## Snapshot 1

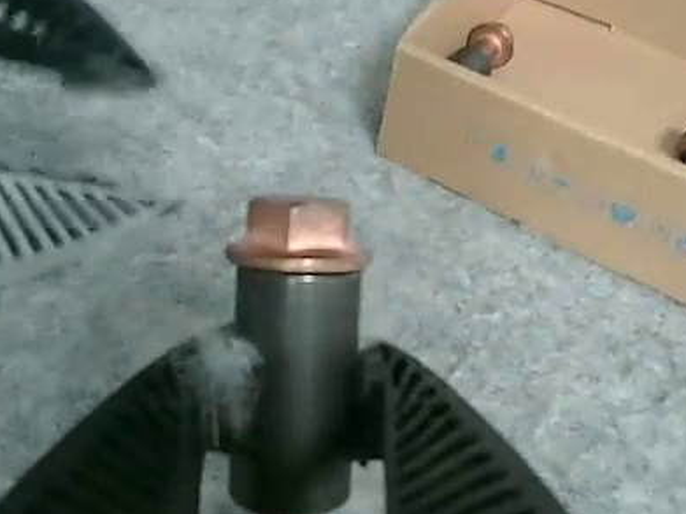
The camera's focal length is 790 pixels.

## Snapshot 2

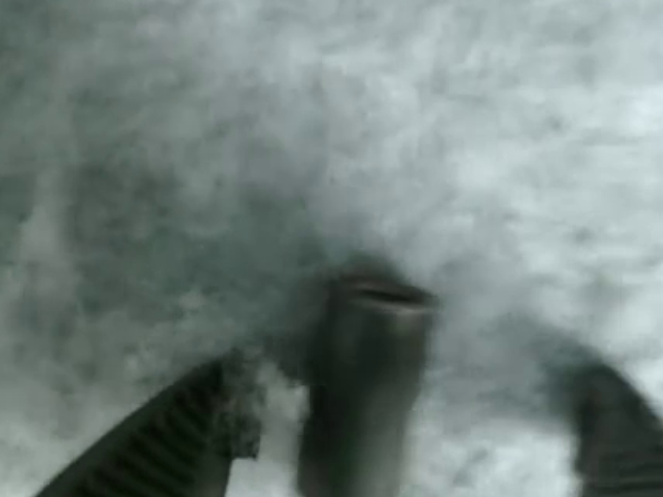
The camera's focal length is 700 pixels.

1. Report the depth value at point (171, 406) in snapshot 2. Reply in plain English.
The depth of point (171, 406) in snapshot 2 is 10 centimetres.
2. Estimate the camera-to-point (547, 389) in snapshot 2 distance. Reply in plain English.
The z-distance from the camera to point (547, 389) in snapshot 2 is 11 centimetres.
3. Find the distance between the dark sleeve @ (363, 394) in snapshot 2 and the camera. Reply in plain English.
From where the picture was taken, the dark sleeve @ (363, 394) in snapshot 2 is about 10 centimetres away.
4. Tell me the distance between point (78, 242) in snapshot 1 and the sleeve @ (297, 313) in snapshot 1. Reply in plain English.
As the crow flies, point (78, 242) in snapshot 1 to the sleeve @ (297, 313) in snapshot 1 is 5 centimetres.
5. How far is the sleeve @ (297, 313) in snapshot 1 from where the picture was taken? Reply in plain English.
The camera is separated from the sleeve @ (297, 313) in snapshot 1 by 10 centimetres.
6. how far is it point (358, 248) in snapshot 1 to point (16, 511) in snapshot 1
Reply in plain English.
A string stretched from point (358, 248) in snapshot 1 to point (16, 511) in snapshot 1 would measure 5 centimetres.
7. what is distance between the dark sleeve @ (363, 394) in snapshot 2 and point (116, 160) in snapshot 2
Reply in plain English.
Between the dark sleeve @ (363, 394) in snapshot 2 and point (116, 160) in snapshot 2, the distance is 5 centimetres.
